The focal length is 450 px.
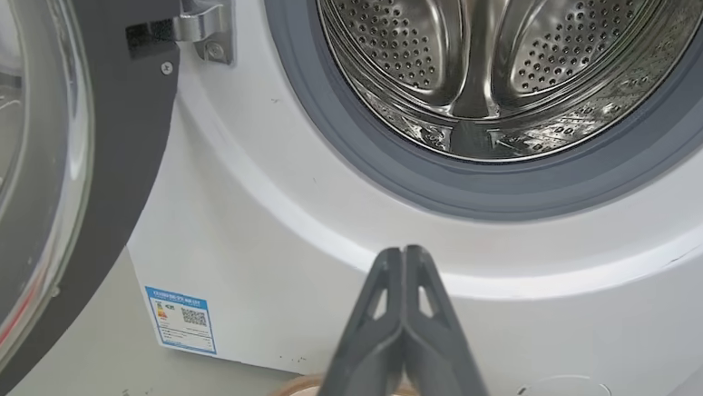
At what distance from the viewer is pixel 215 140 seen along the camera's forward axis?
15.35 inches

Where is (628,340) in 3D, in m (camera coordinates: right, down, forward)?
(0.283, 0.146, 0.420)

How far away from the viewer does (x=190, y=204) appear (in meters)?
0.429

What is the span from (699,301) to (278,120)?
0.413 m

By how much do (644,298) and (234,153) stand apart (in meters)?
0.393

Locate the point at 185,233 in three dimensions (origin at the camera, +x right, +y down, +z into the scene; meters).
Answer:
(-0.157, 0.036, 0.453)

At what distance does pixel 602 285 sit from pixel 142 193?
38.5 cm

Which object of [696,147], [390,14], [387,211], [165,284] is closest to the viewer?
[696,147]

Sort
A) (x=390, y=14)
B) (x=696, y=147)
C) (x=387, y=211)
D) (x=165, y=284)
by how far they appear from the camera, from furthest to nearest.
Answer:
1. (x=390, y=14)
2. (x=165, y=284)
3. (x=387, y=211)
4. (x=696, y=147)

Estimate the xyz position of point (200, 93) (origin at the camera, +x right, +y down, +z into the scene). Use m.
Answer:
(-0.117, -0.081, 0.378)

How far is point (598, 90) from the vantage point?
2.134ft

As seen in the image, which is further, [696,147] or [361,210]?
[361,210]

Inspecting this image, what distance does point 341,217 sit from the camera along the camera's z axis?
42.6 cm

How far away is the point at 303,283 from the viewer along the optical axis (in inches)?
18.23

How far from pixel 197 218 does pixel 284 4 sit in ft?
0.691

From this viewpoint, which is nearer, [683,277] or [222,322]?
[683,277]

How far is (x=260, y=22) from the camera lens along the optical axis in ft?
1.119

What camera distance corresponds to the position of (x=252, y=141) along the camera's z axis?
15.72 inches

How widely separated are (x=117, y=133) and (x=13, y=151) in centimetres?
6.7

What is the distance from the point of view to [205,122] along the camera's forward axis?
1.257ft

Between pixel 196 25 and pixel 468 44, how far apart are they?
1.559 feet

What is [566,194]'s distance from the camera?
0.362 m
